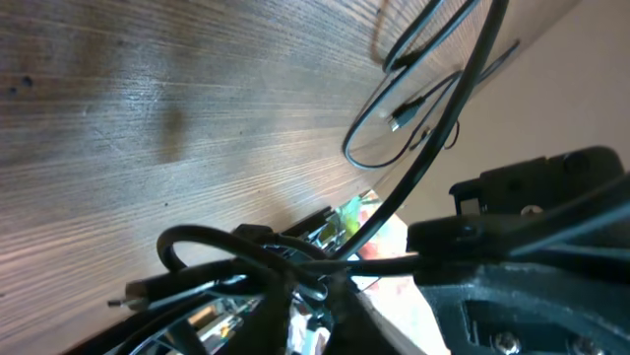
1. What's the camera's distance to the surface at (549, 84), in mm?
Roughly 776 millimetres.
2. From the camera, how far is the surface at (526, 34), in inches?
Roughly 22.5 inches.
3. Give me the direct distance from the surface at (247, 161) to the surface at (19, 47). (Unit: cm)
Roughly 13.7 centimetres.
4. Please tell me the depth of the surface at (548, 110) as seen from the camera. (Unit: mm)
Roughly 784 millimetres.
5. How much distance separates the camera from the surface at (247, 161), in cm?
Roughly 20.5 centimetres.
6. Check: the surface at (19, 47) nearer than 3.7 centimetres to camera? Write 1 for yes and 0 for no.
0
